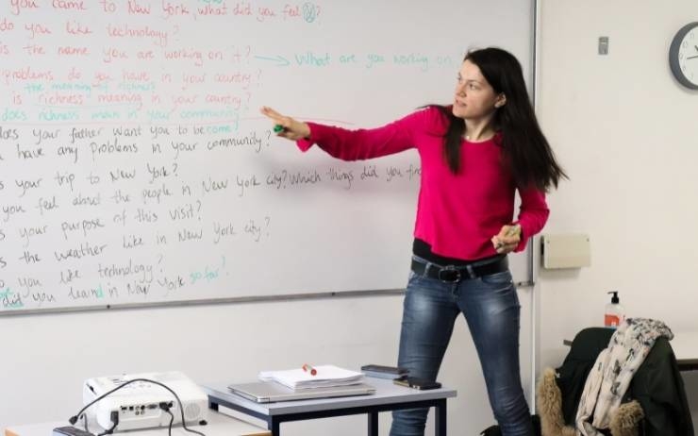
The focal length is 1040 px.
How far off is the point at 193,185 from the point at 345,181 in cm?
62

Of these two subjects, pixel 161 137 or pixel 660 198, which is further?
pixel 660 198

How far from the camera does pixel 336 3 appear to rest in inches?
156

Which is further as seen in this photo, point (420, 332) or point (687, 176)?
point (687, 176)

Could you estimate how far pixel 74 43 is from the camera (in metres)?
3.55

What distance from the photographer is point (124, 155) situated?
12.0ft

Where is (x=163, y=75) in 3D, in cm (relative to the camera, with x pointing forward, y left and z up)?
(369, 66, 51)

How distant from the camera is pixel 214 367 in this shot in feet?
12.7

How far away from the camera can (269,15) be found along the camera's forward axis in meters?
3.85

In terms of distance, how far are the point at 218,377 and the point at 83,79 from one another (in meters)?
1.19

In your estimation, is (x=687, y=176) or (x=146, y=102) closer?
(x=146, y=102)

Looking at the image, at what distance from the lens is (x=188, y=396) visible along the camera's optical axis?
2545 mm

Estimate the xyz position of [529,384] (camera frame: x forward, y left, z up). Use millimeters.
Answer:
(4492, -783, -722)

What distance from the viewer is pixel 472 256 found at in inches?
140

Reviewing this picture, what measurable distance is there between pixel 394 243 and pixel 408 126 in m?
0.59

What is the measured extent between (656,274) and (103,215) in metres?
2.49

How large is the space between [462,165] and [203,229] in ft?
3.20

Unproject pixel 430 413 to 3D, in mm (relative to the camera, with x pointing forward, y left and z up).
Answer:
(4297, -339, -812)

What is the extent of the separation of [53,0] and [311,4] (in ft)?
3.13

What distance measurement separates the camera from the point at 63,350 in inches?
143

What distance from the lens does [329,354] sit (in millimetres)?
4066
